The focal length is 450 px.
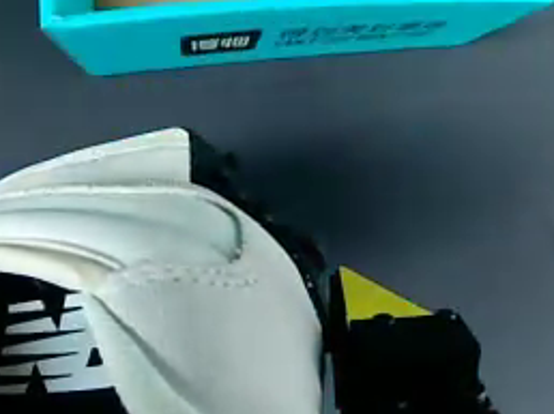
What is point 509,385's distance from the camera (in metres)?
0.47

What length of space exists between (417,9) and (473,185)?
21.9cm

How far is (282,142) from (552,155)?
1.042 ft

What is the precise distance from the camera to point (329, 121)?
394 mm

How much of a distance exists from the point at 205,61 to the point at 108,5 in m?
0.10

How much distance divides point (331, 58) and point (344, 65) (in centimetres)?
1.3

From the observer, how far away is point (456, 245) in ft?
1.42

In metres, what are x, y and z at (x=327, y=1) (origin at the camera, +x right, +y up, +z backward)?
(0.029, 0.121, -0.245)

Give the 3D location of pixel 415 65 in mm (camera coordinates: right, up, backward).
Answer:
(134, 134, -405)

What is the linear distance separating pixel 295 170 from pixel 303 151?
1.9cm

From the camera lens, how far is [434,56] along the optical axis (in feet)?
1.34

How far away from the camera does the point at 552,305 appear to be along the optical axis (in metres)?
0.47

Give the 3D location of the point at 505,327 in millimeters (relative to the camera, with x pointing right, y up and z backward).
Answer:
(252, -149, -456)

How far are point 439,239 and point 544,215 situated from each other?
0.15 metres

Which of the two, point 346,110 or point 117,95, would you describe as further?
point 346,110

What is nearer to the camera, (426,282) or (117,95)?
(117,95)

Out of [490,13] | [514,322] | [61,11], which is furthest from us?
[514,322]

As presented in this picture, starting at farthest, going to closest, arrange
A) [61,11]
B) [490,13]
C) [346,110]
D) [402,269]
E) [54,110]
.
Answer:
1. [402,269]
2. [346,110]
3. [54,110]
4. [490,13]
5. [61,11]

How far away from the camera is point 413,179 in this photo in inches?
16.35

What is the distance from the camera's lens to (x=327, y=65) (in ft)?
1.28

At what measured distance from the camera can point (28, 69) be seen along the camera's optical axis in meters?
0.34

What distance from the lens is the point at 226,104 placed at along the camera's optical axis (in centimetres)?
37.6
